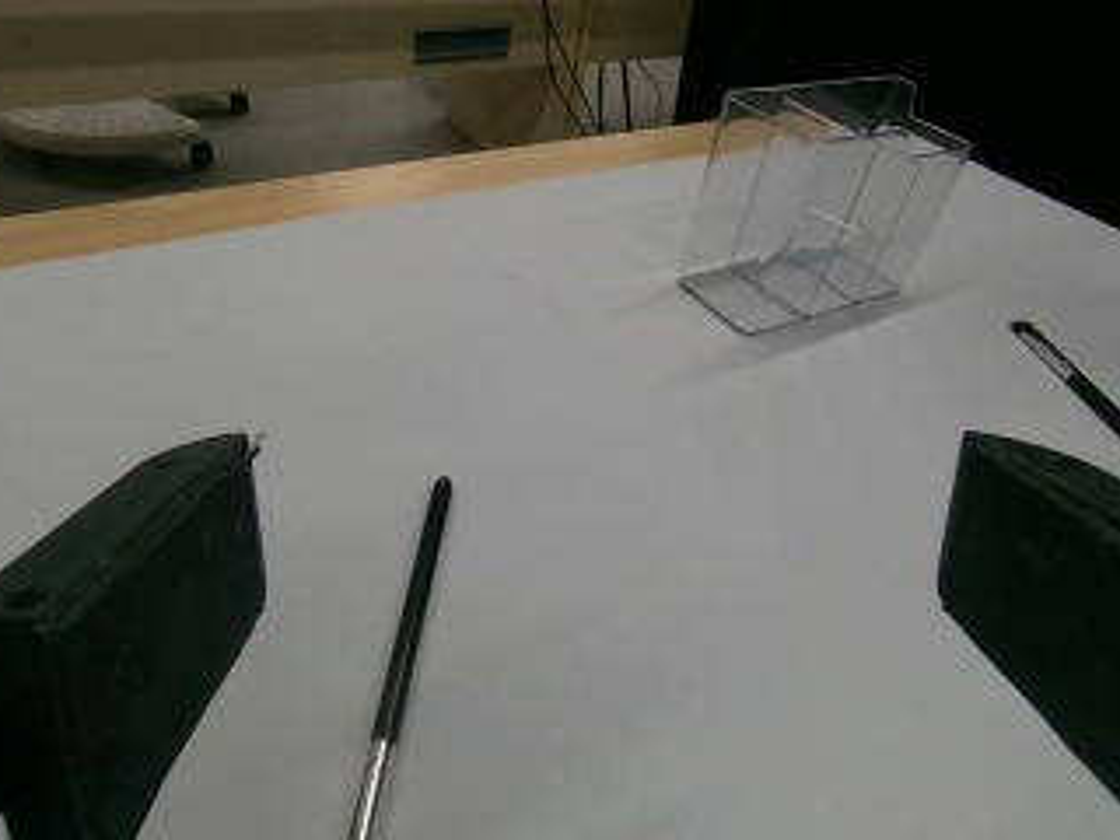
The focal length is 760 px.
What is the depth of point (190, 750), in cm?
19.6
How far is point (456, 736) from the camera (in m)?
0.207
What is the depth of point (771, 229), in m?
0.348
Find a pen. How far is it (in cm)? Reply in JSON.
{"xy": [1034, 341], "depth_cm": 40.0}
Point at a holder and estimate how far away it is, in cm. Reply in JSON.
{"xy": [834, 173], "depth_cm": 32.6}
